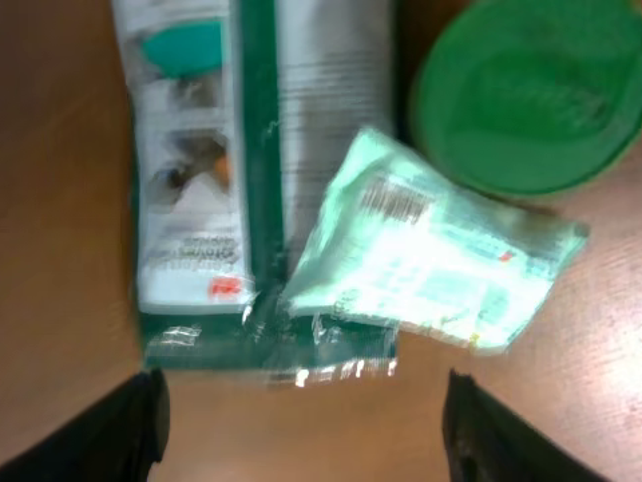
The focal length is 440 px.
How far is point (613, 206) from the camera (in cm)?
21.0
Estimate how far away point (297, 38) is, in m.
0.19
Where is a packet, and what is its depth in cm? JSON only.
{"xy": [434, 261], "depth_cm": 17.9}
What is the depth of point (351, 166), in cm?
17.0
